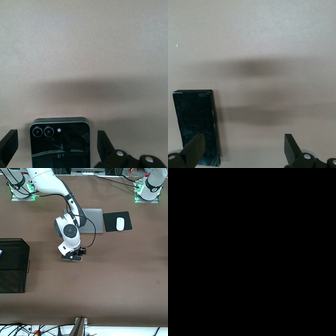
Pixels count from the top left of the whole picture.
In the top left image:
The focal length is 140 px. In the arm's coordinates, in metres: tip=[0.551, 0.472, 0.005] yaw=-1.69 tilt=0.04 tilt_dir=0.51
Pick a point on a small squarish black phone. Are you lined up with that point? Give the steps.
Small squarish black phone: pixel (59, 143)
Spot straight below the gripper: (58, 133)
Error right in the picture ≈ 0.002 m
Error up in the picture ≈ -0.009 m
Picture right, in the arm's axes = (cos(yaw), sin(yaw)) = (cos(-1.69), sin(-1.69)) = (-0.119, -0.993)
Picture up, in the arm's axes = (-sin(yaw), cos(yaw)) = (0.993, -0.119)
Move = error right * picture right + error up * picture up = 0.002 * (-0.119, -0.993) + (-0.009) * (0.993, -0.119) = (-0.009, -0.001) m
New position = tip + move = (0.551, 0.472) + (-0.009, -0.001) = (0.542, 0.471) m
Length of the move = sqrt((-0.009)^2 + (-0.001)^2) = 0.009 m
Lined up (within 0.02 m)? 0.009 < 0.02, so yes
